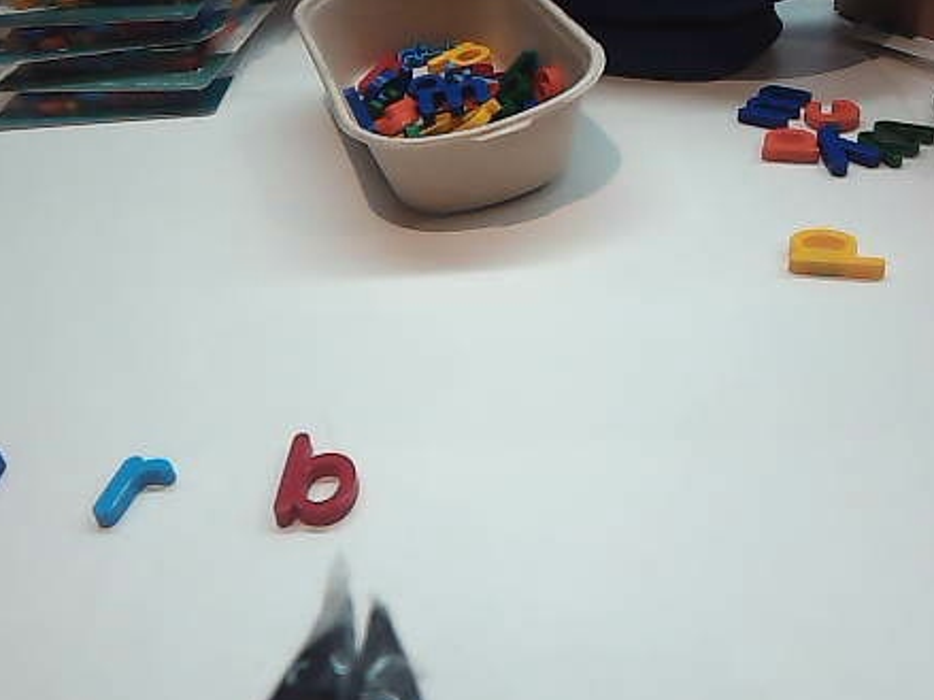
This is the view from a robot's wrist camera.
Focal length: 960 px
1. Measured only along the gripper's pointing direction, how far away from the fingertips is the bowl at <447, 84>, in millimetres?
375 millimetres
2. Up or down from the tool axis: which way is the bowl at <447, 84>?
down
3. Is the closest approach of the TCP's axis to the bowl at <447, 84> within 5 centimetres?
no
